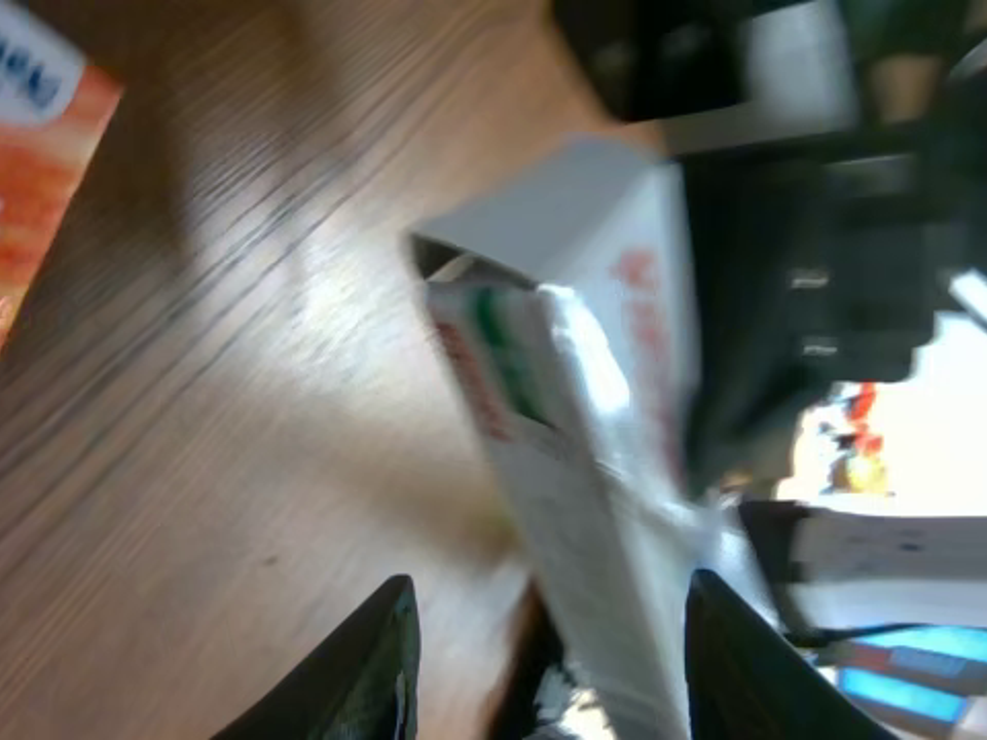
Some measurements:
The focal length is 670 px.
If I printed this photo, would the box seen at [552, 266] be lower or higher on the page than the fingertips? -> Higher
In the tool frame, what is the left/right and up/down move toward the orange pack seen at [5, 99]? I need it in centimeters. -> Left 11.2 cm; up 6.2 cm
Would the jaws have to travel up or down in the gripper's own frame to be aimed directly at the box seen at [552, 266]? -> Up
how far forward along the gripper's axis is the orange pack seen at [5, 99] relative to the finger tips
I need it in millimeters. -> 75 mm
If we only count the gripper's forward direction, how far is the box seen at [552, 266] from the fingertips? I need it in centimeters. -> 1.9 cm
